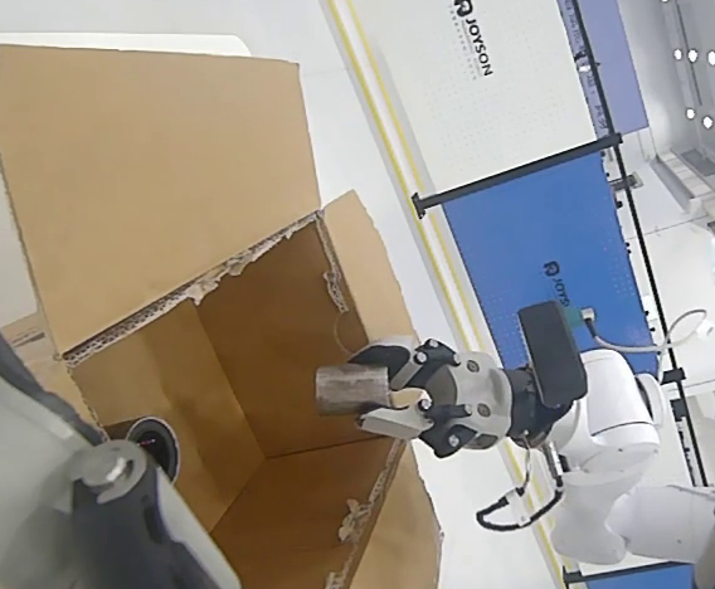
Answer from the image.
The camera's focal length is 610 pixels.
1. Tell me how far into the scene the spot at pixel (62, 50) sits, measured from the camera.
26.2 centimetres
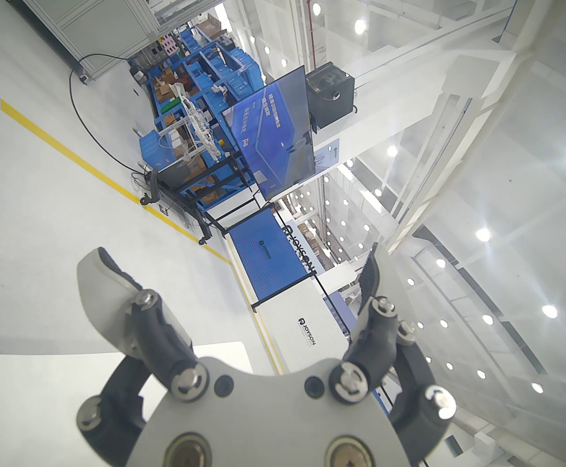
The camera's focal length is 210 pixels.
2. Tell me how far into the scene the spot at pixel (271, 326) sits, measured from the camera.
311.5 centimetres
